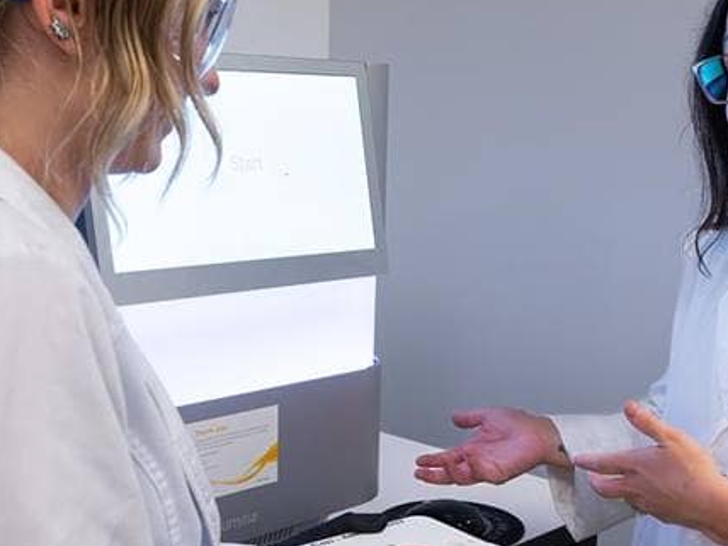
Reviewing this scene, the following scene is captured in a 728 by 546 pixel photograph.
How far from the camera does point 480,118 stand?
2.08 meters

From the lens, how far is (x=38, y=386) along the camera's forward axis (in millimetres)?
612

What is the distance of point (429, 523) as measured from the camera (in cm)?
116

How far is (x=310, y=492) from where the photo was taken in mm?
1351

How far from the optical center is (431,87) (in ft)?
7.06

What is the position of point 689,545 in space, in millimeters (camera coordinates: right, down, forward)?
(354, 296, 1213)

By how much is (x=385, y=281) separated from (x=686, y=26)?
79 centimetres

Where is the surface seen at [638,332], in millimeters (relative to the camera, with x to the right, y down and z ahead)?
(459, 100, 1882)

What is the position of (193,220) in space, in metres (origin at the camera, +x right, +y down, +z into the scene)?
(-0.18, -0.06, 1.24)

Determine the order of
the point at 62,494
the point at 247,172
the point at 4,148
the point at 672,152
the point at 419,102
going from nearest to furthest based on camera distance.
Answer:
the point at 62,494 → the point at 4,148 → the point at 247,172 → the point at 672,152 → the point at 419,102

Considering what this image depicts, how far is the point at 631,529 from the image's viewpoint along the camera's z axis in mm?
1911

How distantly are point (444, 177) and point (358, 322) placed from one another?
0.78m

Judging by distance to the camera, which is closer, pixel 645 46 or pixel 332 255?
pixel 332 255

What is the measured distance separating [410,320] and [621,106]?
62cm

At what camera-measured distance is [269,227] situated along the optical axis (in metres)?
1.31

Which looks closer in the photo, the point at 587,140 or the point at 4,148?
the point at 4,148

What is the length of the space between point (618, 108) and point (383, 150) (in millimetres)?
598

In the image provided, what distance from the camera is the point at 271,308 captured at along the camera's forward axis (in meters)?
1.31

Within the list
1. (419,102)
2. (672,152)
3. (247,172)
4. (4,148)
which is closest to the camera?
(4,148)

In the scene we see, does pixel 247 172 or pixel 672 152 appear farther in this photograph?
pixel 672 152

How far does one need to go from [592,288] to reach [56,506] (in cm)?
145

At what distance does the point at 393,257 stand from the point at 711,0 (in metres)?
0.79

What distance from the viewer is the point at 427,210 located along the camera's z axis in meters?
2.18
